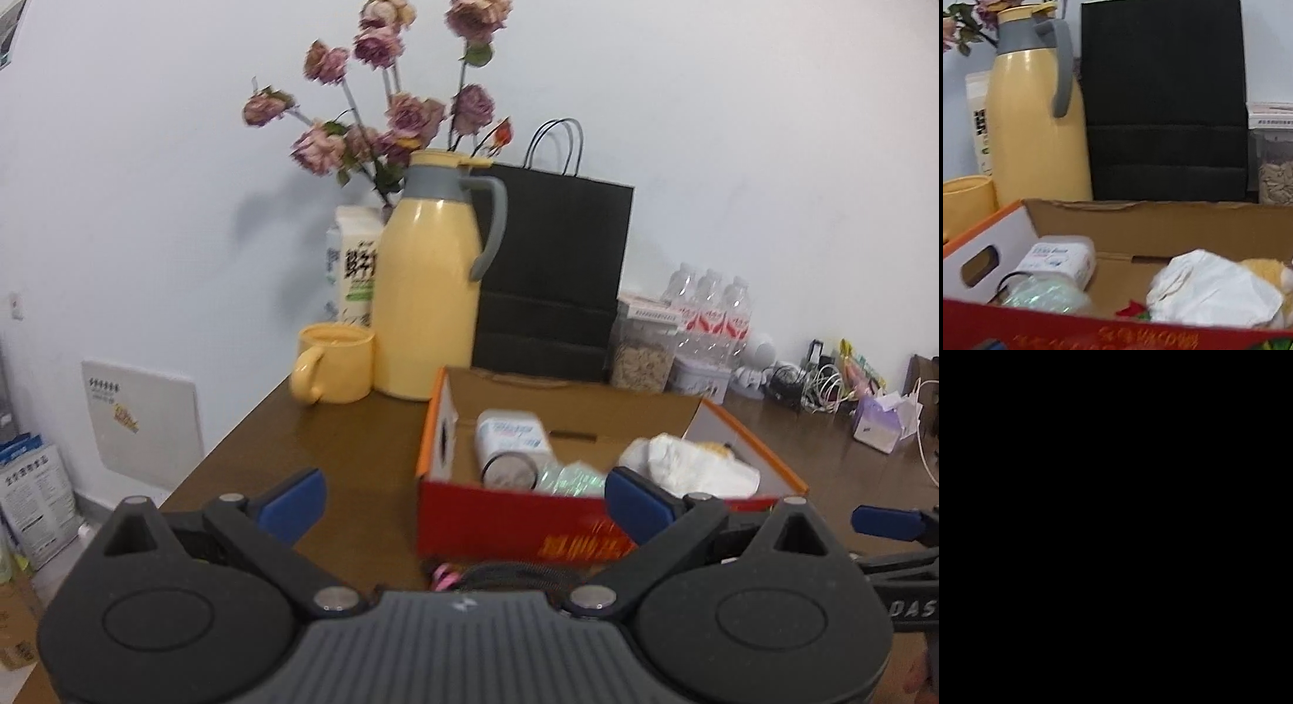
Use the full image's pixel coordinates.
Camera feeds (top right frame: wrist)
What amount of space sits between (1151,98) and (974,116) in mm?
278

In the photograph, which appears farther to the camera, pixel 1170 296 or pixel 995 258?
pixel 995 258

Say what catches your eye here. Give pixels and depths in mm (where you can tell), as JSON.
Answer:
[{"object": "yellow mug", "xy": [954, 209], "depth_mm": 572}, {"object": "white jar", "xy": [1059, 259], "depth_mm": 397}, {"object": "seed container", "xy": [1290, 164], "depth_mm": 585}, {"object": "yellow thermos", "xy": [1039, 118], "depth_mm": 555}, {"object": "black paper bag", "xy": [1165, 95], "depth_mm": 643}, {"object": "yellow plush", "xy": [1267, 273]}]

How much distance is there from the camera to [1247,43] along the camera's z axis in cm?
68.6

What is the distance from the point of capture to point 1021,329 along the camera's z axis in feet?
0.864

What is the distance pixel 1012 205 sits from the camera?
48.9 cm

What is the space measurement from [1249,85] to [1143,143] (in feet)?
0.697

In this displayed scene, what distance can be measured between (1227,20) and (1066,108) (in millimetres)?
258

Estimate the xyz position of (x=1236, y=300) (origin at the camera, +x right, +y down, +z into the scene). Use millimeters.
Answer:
(76, 80, 264)

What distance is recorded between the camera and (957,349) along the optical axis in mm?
291

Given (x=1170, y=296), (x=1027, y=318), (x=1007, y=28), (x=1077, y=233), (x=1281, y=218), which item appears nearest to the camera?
(x=1027, y=318)

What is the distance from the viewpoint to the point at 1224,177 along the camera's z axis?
2.069 feet

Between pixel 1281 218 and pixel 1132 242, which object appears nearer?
pixel 1281 218

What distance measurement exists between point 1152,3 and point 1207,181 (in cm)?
28.5

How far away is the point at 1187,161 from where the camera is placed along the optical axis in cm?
64.8

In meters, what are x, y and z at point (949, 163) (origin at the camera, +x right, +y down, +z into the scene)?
(-0.383, -0.034, 0.940)

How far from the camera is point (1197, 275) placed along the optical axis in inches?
12.10

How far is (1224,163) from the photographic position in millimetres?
627
